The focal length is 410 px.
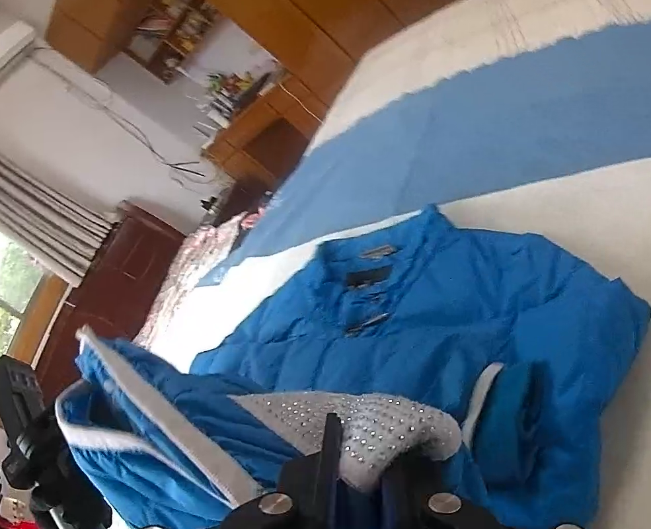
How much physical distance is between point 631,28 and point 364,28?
1.832 metres

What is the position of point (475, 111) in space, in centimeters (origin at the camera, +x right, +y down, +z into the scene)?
(18.9, -20.5, 47.1)

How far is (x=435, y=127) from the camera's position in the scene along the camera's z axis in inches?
20.23

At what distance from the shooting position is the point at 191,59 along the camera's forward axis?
287.5 cm

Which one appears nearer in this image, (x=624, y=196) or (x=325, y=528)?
(x=325, y=528)

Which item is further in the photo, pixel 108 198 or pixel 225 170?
pixel 225 170

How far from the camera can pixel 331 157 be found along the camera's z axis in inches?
28.19

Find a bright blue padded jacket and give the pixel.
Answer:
[424, 321]

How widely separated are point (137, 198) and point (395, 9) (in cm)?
211.7

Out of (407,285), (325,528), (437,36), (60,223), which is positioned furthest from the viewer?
(60,223)

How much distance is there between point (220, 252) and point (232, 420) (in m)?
1.973

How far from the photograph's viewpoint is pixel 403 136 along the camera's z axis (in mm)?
566

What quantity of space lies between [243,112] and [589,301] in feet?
9.213

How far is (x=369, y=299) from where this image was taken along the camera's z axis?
0.363 metres

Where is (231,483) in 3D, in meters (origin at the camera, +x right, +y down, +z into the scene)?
(-0.027, 0.059, 0.096)

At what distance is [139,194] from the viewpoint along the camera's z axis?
272.8 centimetres

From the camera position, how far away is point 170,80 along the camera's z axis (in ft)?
9.786

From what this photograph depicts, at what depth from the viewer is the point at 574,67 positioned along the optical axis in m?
0.380
